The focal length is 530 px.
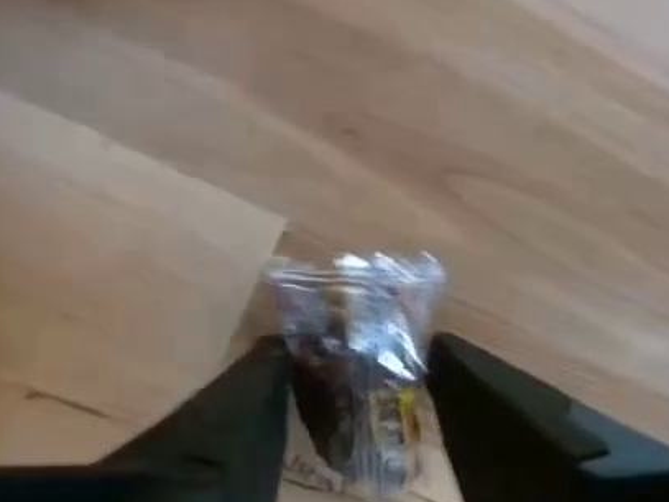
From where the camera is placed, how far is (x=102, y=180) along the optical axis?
86mm

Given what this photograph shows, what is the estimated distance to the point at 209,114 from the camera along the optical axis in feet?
0.28

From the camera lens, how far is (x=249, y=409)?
7.0 cm

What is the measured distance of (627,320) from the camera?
100 millimetres

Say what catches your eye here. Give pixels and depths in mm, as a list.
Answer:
- tiny brown wrapped candy (355, 362): 95 mm

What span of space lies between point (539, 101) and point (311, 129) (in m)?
0.04

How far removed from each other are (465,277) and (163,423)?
5.6 cm

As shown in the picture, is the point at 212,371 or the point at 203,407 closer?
the point at 203,407

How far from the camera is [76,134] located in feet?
0.27

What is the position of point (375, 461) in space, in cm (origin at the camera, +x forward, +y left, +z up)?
(10.0, -0.8, -3.9)

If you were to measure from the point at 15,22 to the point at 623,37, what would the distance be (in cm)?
9.2

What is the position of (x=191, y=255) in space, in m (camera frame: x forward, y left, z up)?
(0.091, 0.024, -0.001)

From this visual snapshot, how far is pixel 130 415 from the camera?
99 millimetres

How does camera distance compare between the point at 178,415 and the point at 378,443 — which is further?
the point at 378,443

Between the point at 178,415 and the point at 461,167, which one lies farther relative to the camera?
the point at 461,167

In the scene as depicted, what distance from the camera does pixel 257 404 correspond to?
7.2 centimetres

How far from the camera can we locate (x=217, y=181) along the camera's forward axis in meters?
0.09
